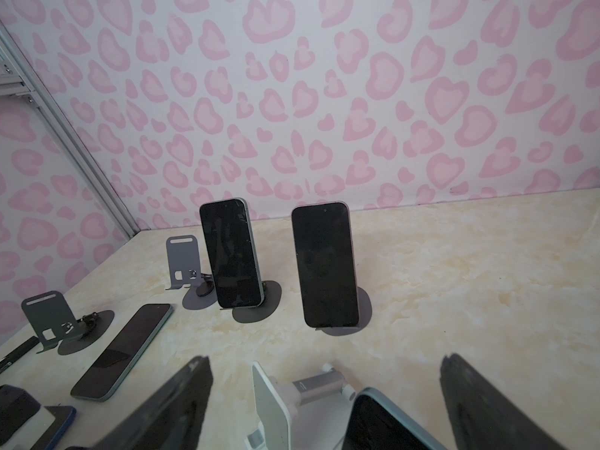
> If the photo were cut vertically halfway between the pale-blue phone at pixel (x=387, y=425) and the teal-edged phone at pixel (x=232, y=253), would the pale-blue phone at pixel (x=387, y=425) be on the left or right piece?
right
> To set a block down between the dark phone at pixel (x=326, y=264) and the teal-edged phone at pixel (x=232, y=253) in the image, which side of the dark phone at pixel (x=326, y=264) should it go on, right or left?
left
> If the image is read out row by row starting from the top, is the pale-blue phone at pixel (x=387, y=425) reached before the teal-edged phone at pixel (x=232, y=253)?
no
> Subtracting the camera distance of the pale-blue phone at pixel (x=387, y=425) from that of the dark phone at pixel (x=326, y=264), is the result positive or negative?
positive
